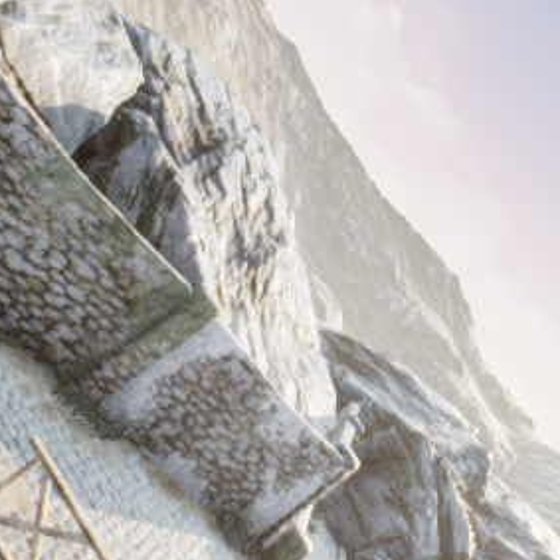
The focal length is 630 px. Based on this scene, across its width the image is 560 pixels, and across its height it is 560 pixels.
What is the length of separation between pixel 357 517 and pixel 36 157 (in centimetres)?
1831

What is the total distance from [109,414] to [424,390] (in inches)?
947

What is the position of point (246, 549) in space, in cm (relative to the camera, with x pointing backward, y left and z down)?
(-1581, 58, 605)

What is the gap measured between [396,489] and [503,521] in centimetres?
1313

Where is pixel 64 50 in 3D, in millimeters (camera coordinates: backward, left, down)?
(-14026, 4422, -4924)

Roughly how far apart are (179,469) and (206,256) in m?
5.06

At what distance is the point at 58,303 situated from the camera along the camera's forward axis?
13.4 m

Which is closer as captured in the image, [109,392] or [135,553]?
[135,553]

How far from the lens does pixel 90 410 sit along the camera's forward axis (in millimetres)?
14130

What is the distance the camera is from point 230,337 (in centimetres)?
1453

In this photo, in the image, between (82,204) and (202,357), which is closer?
(82,204)

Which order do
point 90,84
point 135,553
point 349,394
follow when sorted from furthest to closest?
point 349,394 → point 90,84 → point 135,553

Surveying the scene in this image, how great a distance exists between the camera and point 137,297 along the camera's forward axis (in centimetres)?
1368

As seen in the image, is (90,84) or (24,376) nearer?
(24,376)

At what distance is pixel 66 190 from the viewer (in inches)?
495

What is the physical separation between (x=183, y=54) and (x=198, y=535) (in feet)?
51.9

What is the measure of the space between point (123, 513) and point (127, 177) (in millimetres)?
7206

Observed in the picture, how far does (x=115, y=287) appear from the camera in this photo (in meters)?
13.5

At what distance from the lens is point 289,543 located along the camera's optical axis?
652 inches

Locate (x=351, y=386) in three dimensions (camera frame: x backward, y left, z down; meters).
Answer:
(-30.11, -3.51, 4.82)

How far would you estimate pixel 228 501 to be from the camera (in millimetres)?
16255

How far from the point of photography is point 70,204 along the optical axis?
12.7 meters

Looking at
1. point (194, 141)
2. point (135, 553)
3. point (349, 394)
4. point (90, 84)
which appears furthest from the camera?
point (349, 394)
